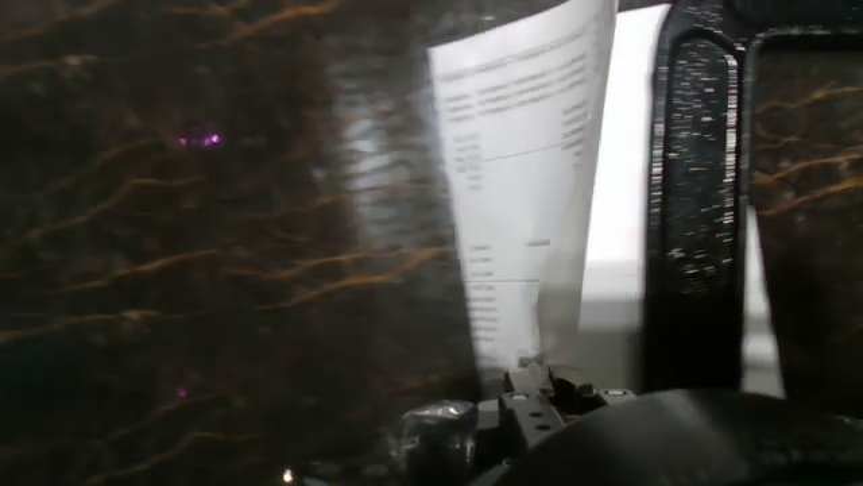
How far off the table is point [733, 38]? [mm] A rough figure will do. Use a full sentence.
Measured up from the table, point [733, 38] is at 18 mm.
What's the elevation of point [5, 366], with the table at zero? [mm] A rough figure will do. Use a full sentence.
Point [5, 366] is 0 mm above the table.
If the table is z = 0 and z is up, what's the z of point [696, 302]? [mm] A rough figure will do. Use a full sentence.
Relative to the table, the height of point [696, 302] is 15 mm.
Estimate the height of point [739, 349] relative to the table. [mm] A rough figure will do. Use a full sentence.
Measured up from the table, point [739, 349] is at 17 mm.
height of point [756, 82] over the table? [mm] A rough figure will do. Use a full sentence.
Measured up from the table, point [756, 82] is at 0 mm.
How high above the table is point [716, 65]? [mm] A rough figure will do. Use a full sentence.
Point [716, 65] is 17 mm above the table.
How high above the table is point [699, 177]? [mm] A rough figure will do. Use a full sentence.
Measured up from the table, point [699, 177] is at 15 mm.
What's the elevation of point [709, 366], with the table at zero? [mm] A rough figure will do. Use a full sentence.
Relative to the table, the height of point [709, 366] is 17 mm.
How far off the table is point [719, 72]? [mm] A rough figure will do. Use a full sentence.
Measured up from the table, point [719, 72] is at 17 mm.
